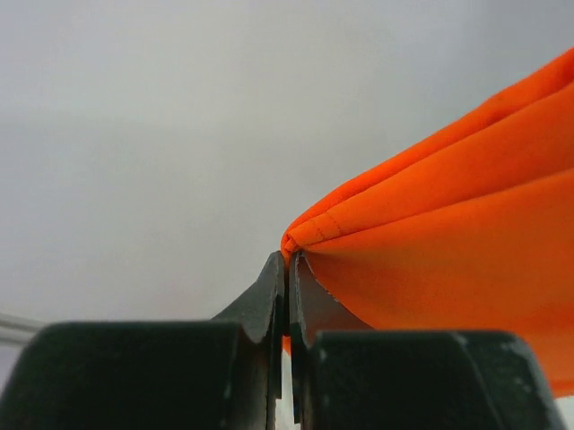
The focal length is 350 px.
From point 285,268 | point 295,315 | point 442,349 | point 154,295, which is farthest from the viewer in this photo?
point 154,295

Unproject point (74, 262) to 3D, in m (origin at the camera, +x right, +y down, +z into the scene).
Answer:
(-0.295, 0.062, 0.473)

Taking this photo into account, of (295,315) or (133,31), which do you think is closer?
(295,315)

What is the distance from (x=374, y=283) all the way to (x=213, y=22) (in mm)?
302

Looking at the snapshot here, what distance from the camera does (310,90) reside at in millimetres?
417

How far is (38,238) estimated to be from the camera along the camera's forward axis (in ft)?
1.407

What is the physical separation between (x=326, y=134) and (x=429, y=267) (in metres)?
0.340

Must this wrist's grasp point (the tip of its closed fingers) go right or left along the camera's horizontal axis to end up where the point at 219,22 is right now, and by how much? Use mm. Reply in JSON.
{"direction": "left", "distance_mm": 68}

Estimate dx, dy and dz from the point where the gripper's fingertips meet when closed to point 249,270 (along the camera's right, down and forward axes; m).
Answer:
(-0.073, 0.076, 0.471)

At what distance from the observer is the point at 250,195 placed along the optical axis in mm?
501

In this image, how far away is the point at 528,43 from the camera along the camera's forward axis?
47.8 cm

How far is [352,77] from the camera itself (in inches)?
16.69

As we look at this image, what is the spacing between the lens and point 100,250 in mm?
475

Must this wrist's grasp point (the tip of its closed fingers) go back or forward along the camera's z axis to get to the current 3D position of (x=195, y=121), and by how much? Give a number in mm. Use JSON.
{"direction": "forward", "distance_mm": 246}

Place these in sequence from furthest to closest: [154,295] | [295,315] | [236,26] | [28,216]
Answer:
[154,295]
[28,216]
[236,26]
[295,315]

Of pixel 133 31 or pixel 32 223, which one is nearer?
pixel 133 31

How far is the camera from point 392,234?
0.152 meters

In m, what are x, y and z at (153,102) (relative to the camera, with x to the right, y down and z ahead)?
(-0.145, -0.119, 0.367)

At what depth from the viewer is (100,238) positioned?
46.2 centimetres

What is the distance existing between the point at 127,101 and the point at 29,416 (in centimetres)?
38.4

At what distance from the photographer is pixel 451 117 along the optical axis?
1.732 feet

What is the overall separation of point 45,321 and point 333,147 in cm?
50.5

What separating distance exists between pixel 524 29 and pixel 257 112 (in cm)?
37.1

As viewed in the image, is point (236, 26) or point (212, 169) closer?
point (236, 26)

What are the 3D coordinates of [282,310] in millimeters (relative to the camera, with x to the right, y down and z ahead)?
(-2, 23, 87)

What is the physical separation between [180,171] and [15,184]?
0.566 feet

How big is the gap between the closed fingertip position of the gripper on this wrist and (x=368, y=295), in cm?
3.9
